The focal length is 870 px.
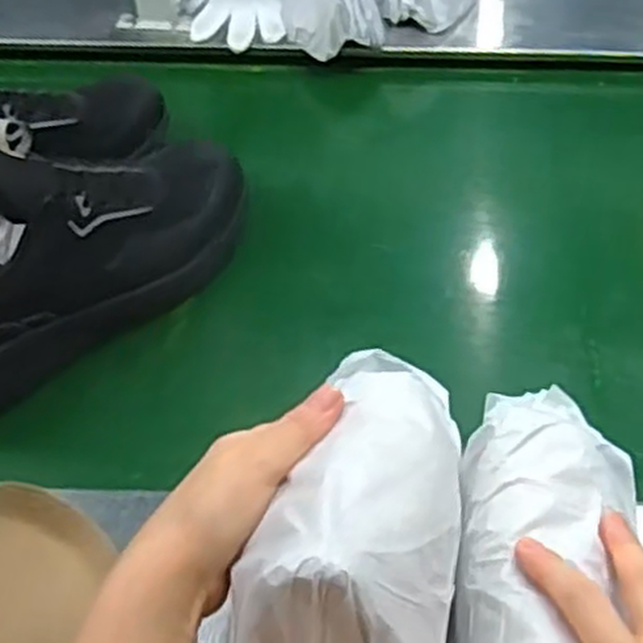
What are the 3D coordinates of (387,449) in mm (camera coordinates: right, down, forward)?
(30, 58, 392)

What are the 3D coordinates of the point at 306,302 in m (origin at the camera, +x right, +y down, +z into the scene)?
(-0.012, -0.016, 0.730)

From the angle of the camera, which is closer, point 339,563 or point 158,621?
point 339,563

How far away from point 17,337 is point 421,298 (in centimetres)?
30.9

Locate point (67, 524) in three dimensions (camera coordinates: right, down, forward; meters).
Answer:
(-0.150, 0.121, 0.536)

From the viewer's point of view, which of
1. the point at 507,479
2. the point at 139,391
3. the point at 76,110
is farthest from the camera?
the point at 76,110

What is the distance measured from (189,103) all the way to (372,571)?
701mm

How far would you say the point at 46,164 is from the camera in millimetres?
650

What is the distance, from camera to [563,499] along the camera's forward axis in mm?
415

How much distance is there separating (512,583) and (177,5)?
789 mm

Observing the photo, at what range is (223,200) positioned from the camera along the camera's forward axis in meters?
0.744

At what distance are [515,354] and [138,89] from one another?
1.428 ft

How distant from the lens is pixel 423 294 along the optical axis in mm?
721

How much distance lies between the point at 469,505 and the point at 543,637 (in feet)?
0.271

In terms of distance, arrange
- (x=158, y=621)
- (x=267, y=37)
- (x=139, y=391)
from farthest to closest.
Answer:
1. (x=267, y=37)
2. (x=139, y=391)
3. (x=158, y=621)

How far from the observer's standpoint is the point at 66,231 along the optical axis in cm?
63.7

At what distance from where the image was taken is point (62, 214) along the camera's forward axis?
63.0cm

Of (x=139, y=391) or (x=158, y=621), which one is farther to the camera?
(x=139, y=391)

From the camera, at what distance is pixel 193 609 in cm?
38.8

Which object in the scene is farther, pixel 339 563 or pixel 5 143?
pixel 5 143

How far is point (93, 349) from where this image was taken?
684 mm

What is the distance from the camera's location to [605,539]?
16.13 inches

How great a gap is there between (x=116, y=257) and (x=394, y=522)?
1.295ft
